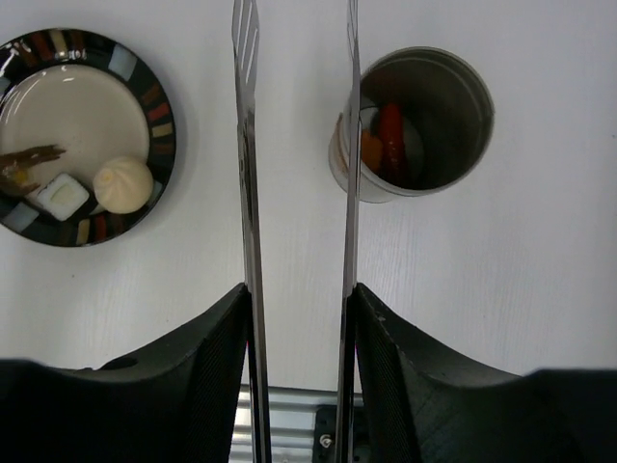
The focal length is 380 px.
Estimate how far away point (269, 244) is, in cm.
42.1
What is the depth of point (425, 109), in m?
0.359
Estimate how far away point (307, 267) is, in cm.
42.4
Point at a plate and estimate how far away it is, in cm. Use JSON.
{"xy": [78, 94], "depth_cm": 39.7}
